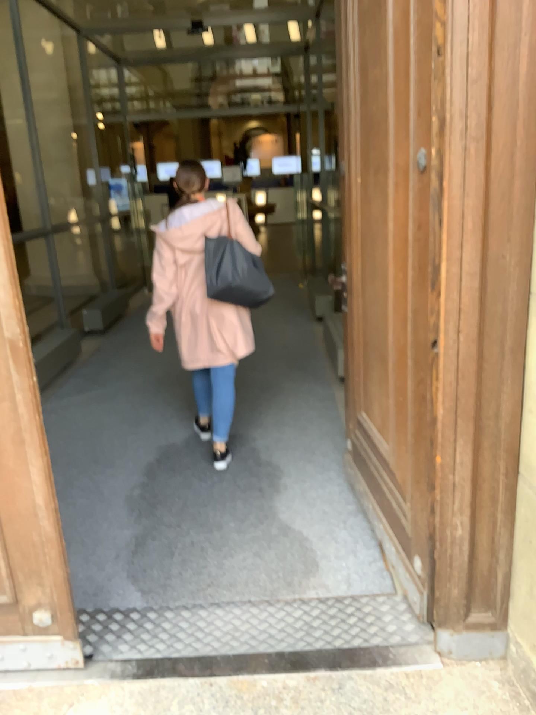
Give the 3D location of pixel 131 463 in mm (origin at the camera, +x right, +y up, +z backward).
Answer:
(-776, -609, -3379)

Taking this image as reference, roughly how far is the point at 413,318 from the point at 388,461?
648mm

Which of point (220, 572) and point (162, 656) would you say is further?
point (220, 572)

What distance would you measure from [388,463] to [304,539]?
0.62 metres

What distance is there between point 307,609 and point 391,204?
1429mm

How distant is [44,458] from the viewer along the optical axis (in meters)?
1.69

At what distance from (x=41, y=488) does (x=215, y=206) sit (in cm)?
177

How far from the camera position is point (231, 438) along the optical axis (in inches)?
142

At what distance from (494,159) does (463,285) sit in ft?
1.01

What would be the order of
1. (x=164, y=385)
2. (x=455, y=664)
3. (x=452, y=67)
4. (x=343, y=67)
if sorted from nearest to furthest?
(x=452, y=67)
(x=455, y=664)
(x=343, y=67)
(x=164, y=385)

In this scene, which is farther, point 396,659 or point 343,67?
point 343,67

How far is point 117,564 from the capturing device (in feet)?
8.13

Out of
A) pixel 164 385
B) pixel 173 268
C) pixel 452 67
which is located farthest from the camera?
pixel 164 385

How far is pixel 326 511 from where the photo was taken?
2.80 m

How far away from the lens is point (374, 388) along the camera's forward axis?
2324mm

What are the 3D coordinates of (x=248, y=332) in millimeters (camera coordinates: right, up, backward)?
(-106, 118, -3074)

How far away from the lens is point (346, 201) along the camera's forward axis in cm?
250

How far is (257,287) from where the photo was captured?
2.88m

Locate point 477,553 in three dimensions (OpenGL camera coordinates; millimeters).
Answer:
(614, -583, -1772)

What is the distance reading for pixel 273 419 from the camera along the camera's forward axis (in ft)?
12.7

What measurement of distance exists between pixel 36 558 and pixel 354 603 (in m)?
1.11

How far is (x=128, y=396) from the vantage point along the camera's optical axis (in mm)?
4453

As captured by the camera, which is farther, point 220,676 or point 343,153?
point 343,153
